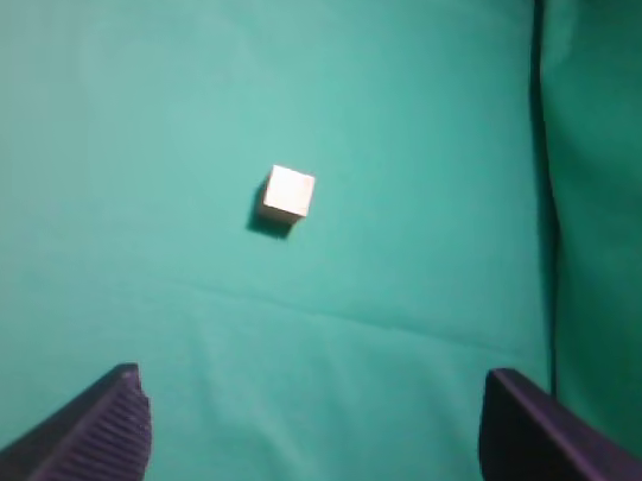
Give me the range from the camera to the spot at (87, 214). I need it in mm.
I'd estimate 380 mm.
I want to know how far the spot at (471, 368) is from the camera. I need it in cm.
Close to 44.2 cm.
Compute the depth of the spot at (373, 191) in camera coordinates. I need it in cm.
45.0 cm from the camera.
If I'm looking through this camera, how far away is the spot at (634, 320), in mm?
Depth: 405 mm.
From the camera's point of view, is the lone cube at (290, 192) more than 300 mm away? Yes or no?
yes
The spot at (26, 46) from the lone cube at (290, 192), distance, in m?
Estimated: 0.202 m.
